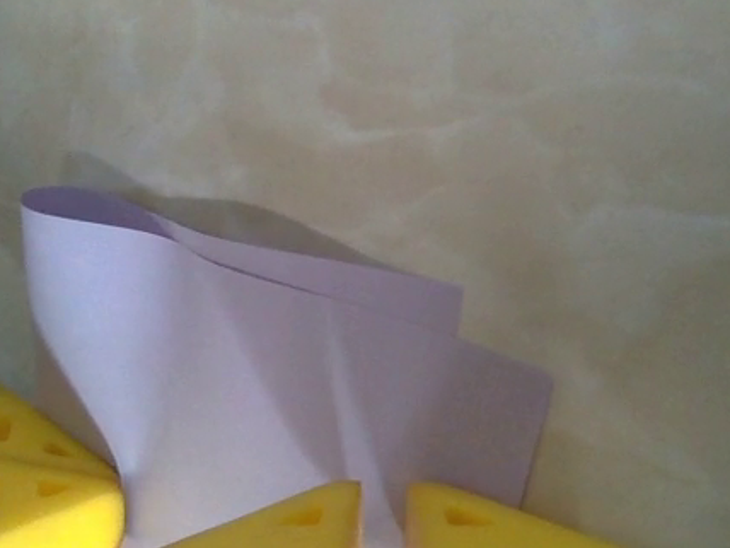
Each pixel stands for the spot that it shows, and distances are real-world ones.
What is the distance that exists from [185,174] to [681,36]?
0.253 feet

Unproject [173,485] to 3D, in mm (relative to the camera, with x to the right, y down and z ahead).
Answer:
(-35, 38, 122)

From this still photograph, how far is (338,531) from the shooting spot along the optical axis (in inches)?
2.95

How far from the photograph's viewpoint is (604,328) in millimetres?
76

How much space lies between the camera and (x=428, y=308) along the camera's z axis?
8.9 centimetres

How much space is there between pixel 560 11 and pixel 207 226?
64 millimetres

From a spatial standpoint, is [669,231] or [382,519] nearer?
[669,231]

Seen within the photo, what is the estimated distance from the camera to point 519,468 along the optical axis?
0.085m

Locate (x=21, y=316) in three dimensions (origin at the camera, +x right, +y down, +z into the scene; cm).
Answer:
(-7.5, 0.9, 14.7)

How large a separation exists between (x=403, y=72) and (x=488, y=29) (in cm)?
1.3

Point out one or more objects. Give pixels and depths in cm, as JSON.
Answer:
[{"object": "paper", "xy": [266, 374], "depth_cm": 10.6}]

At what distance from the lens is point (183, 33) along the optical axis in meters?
0.108

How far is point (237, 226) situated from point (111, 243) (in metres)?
0.026

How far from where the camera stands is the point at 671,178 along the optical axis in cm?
7.0

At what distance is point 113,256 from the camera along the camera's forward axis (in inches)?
4.66

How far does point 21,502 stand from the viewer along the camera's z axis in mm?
114

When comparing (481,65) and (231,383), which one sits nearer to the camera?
(481,65)
